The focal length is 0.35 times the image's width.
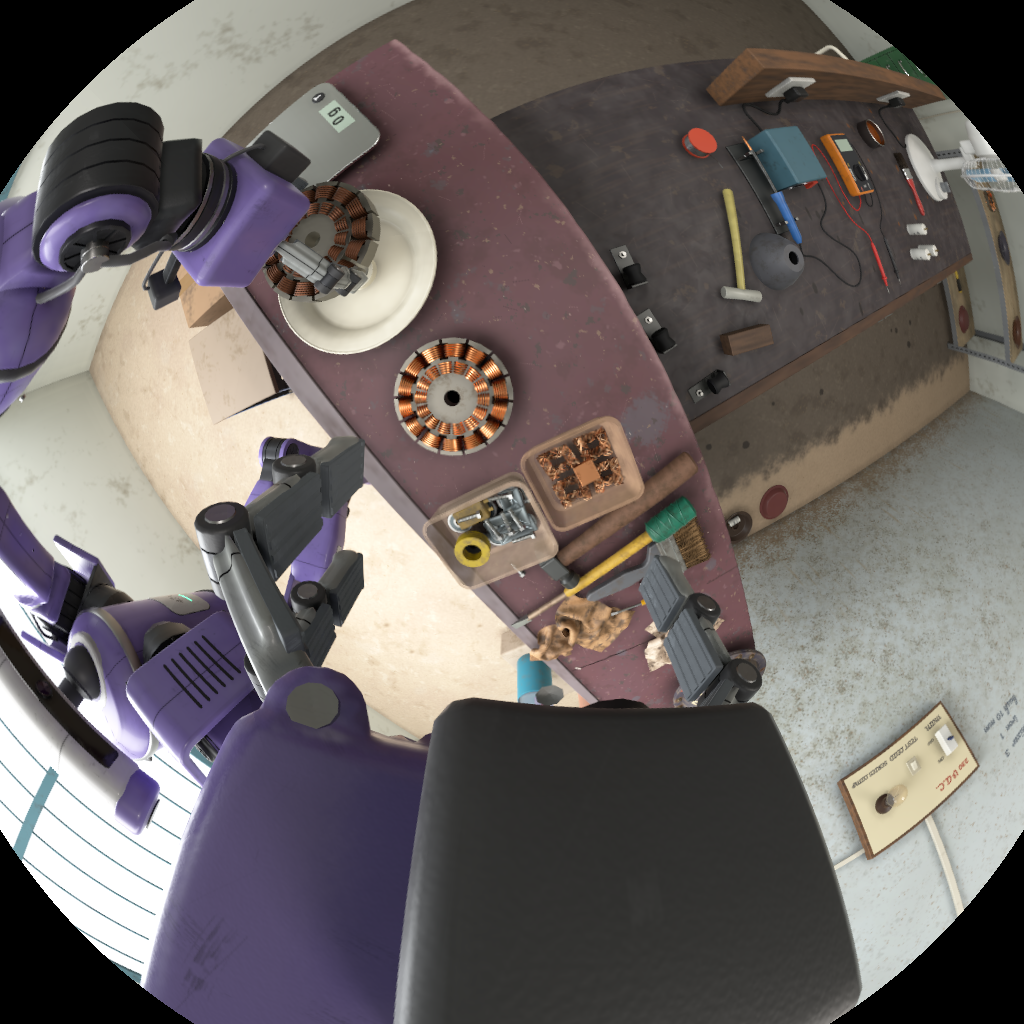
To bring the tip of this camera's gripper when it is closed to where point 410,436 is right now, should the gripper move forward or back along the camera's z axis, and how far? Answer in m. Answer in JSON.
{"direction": "forward", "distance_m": 0.235}

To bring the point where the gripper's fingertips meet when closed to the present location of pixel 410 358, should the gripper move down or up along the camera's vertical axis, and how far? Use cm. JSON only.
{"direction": "up", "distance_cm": 17.7}

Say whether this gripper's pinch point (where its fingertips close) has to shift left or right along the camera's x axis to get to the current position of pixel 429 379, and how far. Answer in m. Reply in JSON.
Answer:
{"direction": "left", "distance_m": 0.086}

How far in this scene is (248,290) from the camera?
31.5 centimetres

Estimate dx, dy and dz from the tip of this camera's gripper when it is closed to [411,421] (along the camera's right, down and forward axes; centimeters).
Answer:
(-10.9, -11.4, 22.4)

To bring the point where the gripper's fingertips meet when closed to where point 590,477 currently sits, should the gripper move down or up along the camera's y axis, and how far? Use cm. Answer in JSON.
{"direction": "up", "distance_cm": 5.5}

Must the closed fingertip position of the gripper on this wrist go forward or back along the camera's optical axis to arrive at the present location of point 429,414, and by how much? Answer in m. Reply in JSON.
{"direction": "forward", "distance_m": 0.223}

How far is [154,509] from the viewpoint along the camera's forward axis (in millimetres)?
1347

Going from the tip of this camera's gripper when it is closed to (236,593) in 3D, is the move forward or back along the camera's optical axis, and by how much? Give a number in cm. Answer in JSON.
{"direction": "back", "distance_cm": 9.7}

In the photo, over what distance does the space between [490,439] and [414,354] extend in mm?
124

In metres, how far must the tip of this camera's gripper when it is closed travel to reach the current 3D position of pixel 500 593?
0.38

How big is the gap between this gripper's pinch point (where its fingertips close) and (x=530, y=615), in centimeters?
39.9

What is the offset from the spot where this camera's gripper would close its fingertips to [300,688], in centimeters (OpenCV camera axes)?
(-2.8, 0.9, -11.4)

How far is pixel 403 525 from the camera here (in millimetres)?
1462

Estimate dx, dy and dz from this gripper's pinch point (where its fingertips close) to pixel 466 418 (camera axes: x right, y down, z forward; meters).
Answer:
(-0.048, -0.116, 0.226)

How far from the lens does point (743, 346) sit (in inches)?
18.25

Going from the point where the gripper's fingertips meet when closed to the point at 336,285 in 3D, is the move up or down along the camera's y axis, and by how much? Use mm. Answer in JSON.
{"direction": "up", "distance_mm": 194}

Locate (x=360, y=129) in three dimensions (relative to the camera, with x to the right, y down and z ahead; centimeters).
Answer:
(-17.1, -43.1, 21.7)

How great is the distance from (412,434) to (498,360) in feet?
0.41

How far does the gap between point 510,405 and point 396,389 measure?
0.12 metres
